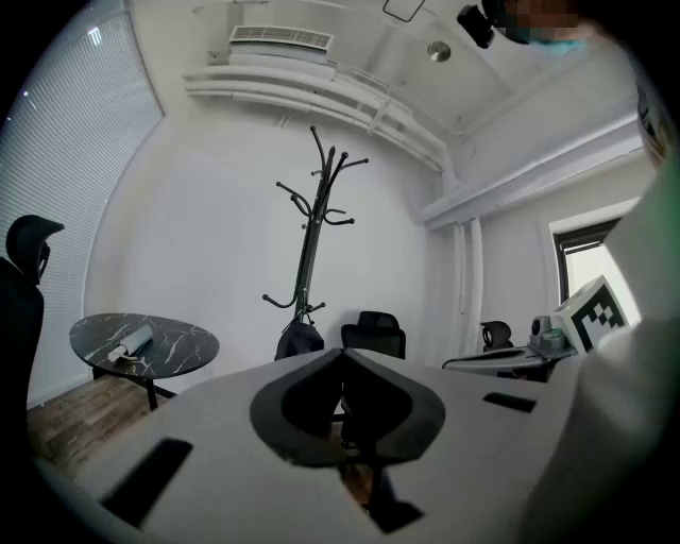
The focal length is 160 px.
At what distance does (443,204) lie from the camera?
130.1 centimetres

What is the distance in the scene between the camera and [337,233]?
1.308 metres

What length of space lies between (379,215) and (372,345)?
116.3 centimetres

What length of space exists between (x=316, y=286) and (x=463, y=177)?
1790 millimetres

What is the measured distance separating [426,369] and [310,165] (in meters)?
1.662

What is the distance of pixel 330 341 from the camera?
3.815 ft

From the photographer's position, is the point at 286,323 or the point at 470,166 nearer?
the point at 286,323

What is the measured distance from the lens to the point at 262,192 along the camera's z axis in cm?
115.2

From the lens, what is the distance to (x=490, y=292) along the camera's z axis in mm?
1065

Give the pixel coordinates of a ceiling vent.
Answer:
(282, 39)

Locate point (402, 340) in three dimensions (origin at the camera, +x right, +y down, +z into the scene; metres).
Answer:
(0.480, 0.549, 1.152)

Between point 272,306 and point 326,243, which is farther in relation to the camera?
point 326,243

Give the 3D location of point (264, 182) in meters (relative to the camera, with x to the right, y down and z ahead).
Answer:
(-0.639, -0.738, 1.167)

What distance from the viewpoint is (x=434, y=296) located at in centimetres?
155.7

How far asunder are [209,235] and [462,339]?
7.206ft

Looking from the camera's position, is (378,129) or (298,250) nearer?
(298,250)

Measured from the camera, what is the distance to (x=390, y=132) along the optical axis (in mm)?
1341

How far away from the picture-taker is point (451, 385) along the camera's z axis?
0.180 feet
